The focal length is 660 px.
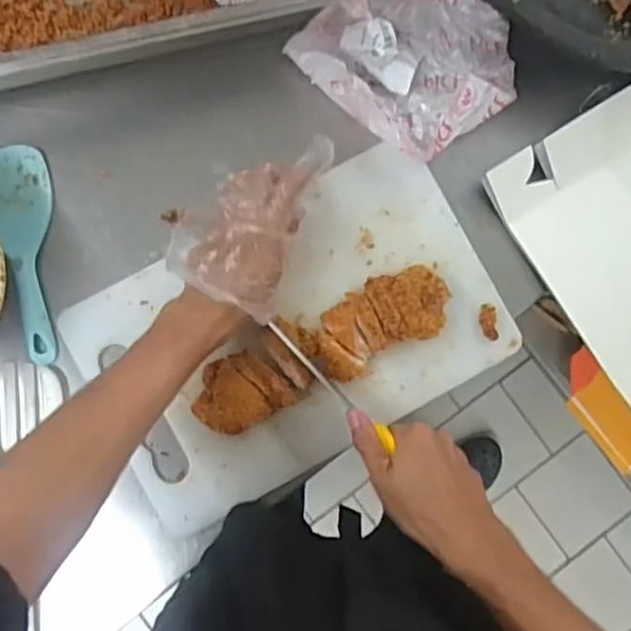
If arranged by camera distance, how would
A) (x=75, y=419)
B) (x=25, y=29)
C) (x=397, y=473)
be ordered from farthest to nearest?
(x=25, y=29) → (x=397, y=473) → (x=75, y=419)

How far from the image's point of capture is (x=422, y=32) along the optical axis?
0.62 meters

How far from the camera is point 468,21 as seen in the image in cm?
61.8

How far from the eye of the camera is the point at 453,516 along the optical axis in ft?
1.61

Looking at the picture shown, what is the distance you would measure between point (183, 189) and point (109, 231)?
78mm

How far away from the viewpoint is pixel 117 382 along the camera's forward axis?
441 mm

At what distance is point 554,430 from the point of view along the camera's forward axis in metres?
1.46

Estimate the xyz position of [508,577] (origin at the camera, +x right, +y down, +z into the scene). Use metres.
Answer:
(0.131, 0.178, 0.454)

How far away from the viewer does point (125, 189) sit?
1.961 ft

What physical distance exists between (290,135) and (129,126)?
0.491 feet

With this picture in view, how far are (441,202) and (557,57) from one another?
160mm

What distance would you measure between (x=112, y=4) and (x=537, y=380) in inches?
45.90

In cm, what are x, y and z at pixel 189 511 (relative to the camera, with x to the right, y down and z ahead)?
(-11.2, 17.4, 58.5)

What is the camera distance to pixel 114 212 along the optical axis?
598 mm

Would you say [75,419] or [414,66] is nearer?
[75,419]

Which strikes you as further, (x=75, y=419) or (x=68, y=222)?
(x=68, y=222)

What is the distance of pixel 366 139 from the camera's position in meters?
0.64

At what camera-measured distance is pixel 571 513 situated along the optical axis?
147.0 centimetres

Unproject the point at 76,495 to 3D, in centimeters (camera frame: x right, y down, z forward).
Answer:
(-14.5, 10.9, 39.8)

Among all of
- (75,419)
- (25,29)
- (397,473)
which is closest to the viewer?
(75,419)

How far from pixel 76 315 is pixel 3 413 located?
0.11 m

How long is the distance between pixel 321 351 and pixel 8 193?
1.033ft
